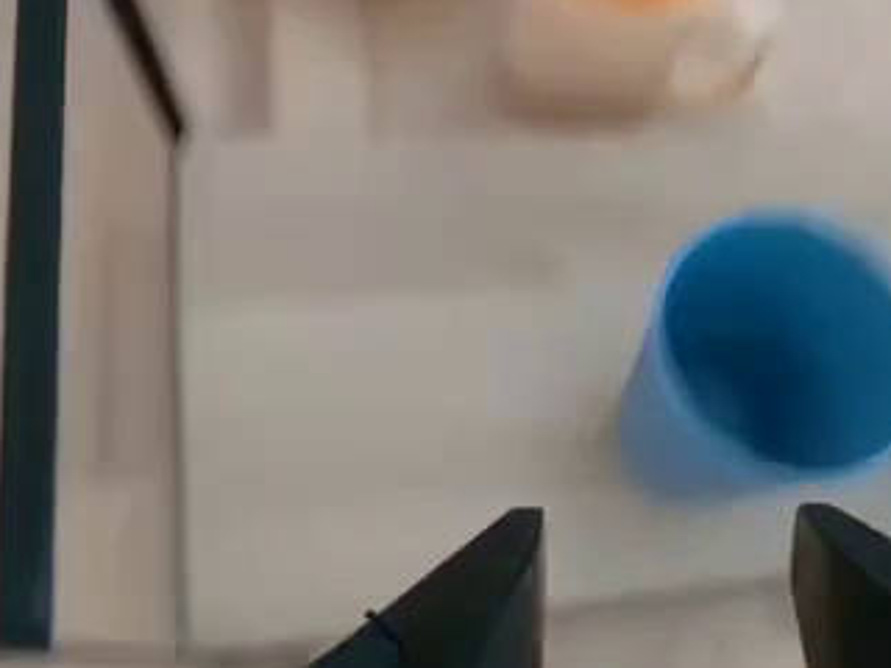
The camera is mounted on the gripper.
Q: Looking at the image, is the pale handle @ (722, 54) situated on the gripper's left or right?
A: right
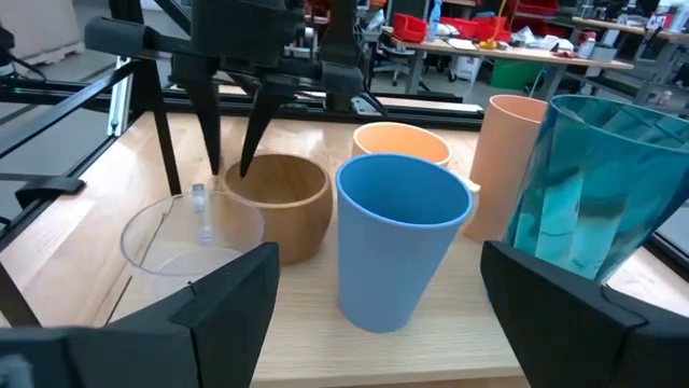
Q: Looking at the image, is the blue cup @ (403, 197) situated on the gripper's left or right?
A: right
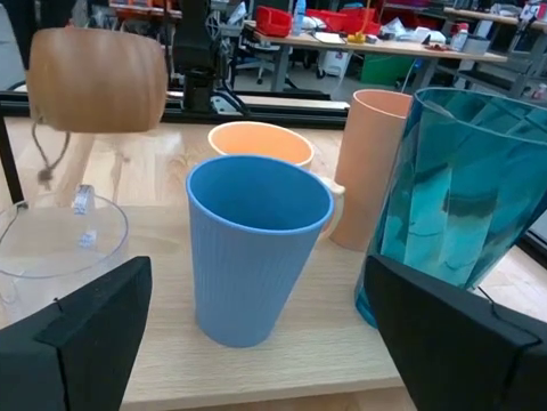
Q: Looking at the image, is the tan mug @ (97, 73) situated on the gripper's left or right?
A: left
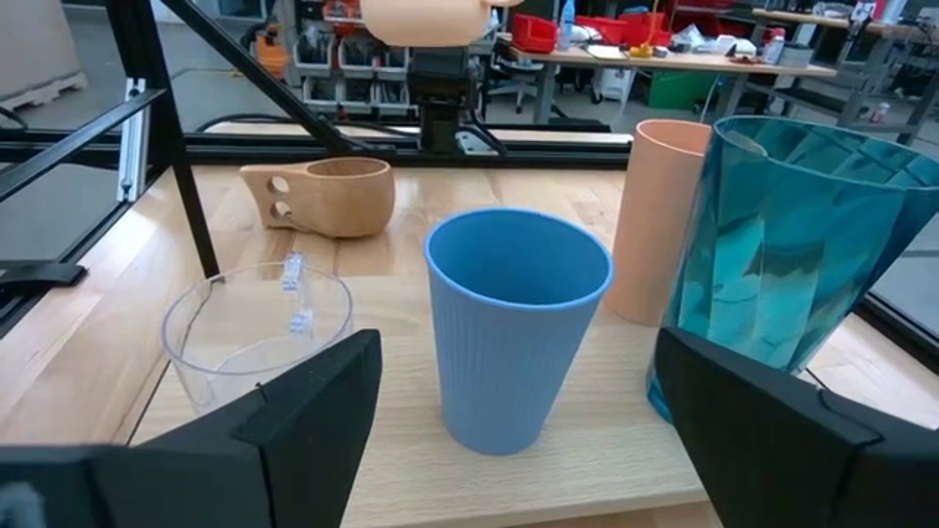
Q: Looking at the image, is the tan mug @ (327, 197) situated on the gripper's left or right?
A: left
